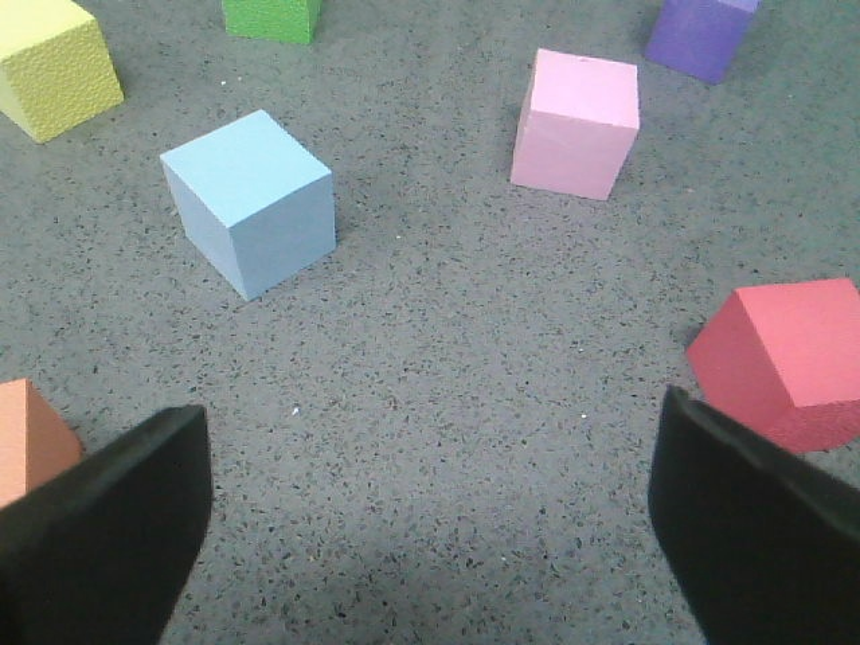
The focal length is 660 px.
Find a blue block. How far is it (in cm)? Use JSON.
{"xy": [250, 203], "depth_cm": 31.1}
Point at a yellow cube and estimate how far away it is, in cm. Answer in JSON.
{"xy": [51, 66], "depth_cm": 38.1}
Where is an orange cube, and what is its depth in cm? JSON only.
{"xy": [28, 441], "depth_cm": 24.0}
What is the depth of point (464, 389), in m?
0.332
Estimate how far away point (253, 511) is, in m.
0.288
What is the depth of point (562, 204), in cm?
41.3
